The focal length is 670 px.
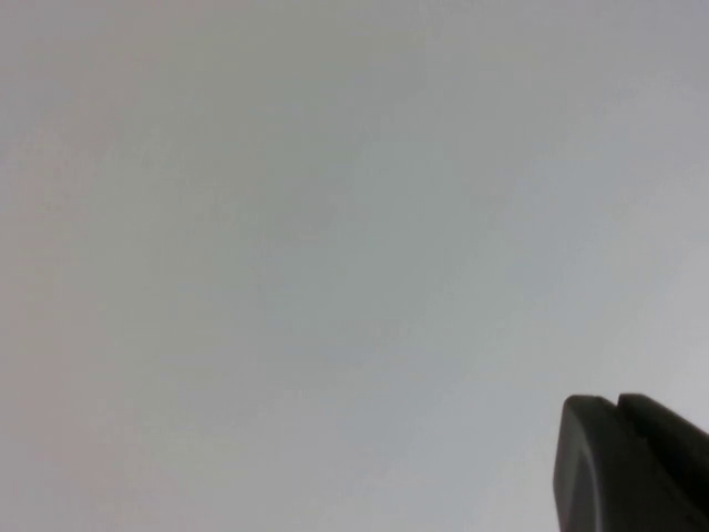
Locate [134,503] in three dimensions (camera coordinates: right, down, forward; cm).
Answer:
(-15.7, 16.7, 49.0)

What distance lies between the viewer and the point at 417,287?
0.47m

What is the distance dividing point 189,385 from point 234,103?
0.20 m

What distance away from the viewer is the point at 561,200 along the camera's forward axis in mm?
455

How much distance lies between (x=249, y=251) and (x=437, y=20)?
7.59 inches

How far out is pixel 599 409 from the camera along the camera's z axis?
0.10 m

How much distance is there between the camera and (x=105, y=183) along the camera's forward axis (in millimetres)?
443

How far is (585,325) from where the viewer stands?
1.557 feet

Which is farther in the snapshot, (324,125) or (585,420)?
(324,125)

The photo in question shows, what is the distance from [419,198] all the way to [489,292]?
0.08m

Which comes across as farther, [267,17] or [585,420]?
[267,17]

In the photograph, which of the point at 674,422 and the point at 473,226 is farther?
the point at 473,226

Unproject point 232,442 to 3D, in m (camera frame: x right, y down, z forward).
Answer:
(-0.085, 0.122, 0.485)

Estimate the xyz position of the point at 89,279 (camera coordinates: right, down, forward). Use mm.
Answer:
(-178, 4, 458)

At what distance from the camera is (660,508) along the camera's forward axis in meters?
0.07

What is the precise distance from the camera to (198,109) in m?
0.43

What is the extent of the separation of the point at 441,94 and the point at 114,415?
0.32 m

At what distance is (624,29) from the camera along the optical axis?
0.43m

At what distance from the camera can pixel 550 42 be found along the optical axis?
0.43 meters

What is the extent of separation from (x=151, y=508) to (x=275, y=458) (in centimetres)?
9.8

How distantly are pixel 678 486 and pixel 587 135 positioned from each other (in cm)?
39.8
